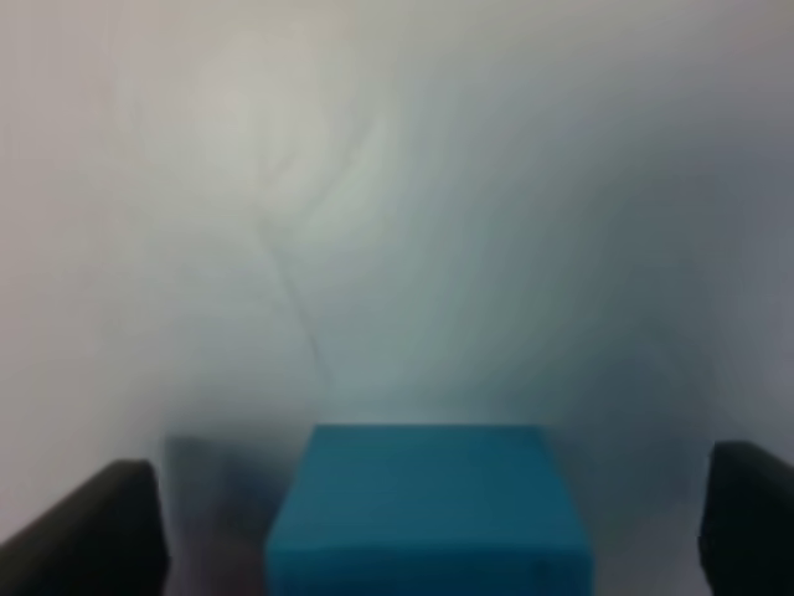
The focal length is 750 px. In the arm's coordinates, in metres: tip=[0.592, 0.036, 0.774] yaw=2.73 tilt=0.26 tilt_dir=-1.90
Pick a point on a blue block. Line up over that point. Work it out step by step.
Blue block: pixel (428, 508)
Going straight down, the gripper lands at: (415, 487)
Gap right in the image ≈ 0.001 m
Gap up in the image ≈ 0.004 m
Image right, in the arm's axes = (cos(yaw), sin(yaw)) = (cos(2.73), sin(2.73)) = (-0.916, 0.400)
Image up, in the arm's axes = (-sin(yaw), cos(yaw)) = (-0.400, -0.916)
Move = gap right * image right + gap up * image up = 0.001 * (-0.916, 0.400) + 0.004 * (-0.400, -0.916) = (-0.003, -0.003) m
Target = tip + move = (0.592, 0.036) + (-0.003, -0.003) = (0.589, 0.033) m
Length of the move = sqrt((-0.003)^2 + (-0.003)^2) = 0.004 m
Lined up before moving (within 0.02 m)? 0.004 < 0.02, so yes
